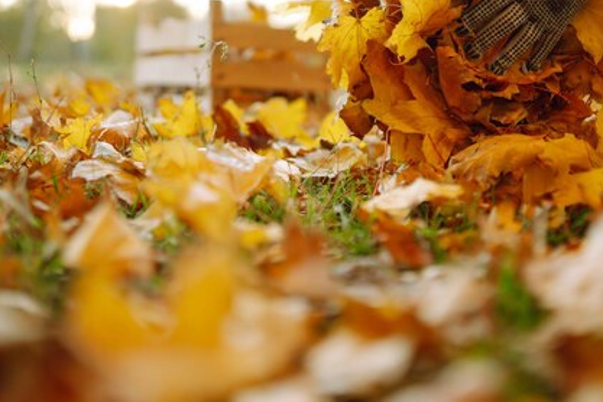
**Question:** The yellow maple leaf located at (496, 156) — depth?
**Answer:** 1.151 metres.

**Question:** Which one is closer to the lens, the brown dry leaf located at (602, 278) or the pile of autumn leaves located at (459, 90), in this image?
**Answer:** The brown dry leaf.

